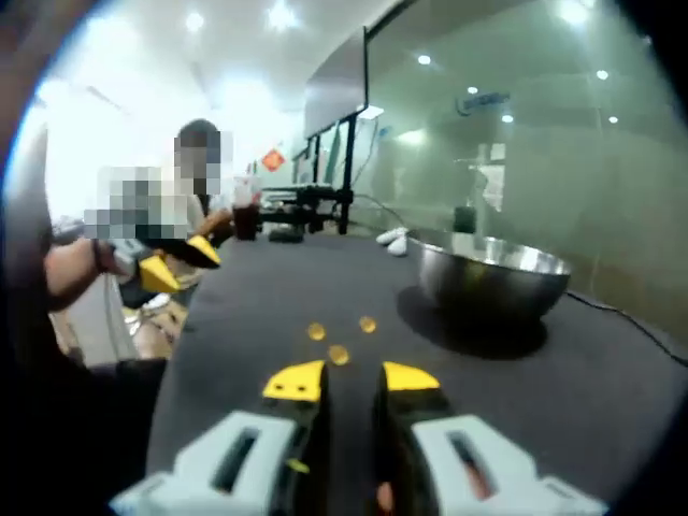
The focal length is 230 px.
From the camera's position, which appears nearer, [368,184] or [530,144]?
[530,144]

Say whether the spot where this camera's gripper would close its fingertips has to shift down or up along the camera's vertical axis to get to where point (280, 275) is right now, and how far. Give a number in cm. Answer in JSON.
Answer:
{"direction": "up", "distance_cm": 3.1}

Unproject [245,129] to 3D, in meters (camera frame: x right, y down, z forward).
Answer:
(-1.619, -1.973, 2.706)

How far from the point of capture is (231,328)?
0.19 m

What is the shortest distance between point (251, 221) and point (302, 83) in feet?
9.80

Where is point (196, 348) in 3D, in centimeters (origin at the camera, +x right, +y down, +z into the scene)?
(-13.4, 7.6, 14.8)

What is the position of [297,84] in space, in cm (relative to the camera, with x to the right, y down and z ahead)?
(-78.1, -246.0, 237.6)

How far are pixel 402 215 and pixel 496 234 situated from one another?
50.5cm

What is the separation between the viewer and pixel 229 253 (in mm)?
450

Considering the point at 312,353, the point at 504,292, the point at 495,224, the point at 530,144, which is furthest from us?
the point at 495,224

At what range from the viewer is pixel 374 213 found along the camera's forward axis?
4.174 feet

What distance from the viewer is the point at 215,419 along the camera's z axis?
0.09 m

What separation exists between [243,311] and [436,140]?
89.8cm

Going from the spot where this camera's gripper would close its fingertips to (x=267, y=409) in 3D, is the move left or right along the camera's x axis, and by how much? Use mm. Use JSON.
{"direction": "left", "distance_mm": 40}

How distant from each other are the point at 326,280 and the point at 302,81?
328.0 cm

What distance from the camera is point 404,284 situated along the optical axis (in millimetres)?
355

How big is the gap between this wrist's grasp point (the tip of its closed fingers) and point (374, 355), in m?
0.06

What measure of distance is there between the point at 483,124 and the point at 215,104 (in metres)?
3.66

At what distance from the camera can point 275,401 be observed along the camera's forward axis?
2.56 inches

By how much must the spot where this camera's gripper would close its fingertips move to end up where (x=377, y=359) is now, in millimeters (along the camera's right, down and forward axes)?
(9, 26, 45)

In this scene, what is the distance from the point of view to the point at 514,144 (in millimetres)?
476

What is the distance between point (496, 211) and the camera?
1.939 feet

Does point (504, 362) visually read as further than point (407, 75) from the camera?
No

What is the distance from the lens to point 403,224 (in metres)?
1.03

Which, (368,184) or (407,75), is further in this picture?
(368,184)

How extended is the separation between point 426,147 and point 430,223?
1.077 feet

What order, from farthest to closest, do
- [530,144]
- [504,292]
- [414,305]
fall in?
[530,144], [414,305], [504,292]
